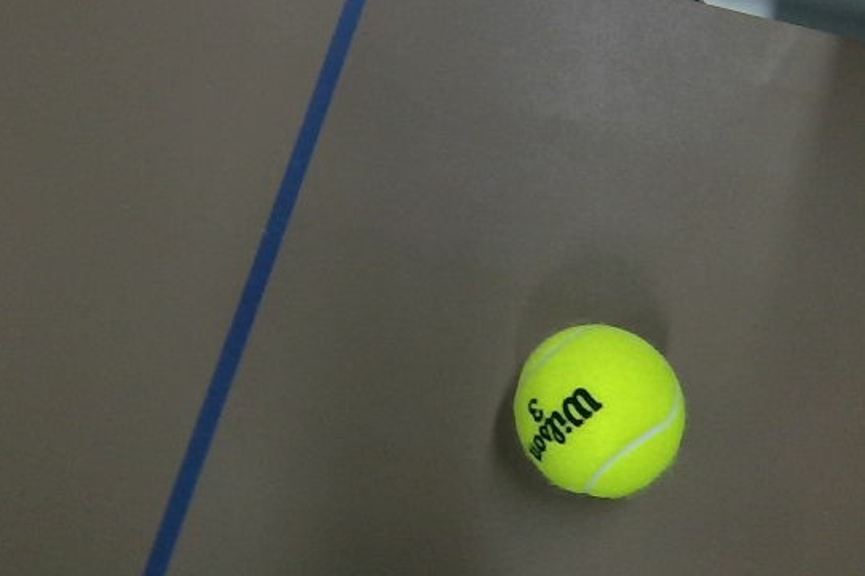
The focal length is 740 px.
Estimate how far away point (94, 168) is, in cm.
36.9
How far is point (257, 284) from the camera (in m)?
0.356
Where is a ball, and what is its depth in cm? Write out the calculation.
Pixel: (600, 399)
Edge pixels: (516, 392), (682, 429)
Size in the image = sqrt((682 - 516)^2 + (429 - 392)^2) = 170 px
Real size ≈ 6.5 cm
Depth = focal length * real size / size in the image = 740 * 6.5 / 170 = 28.3 cm
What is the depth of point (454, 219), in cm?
35.5
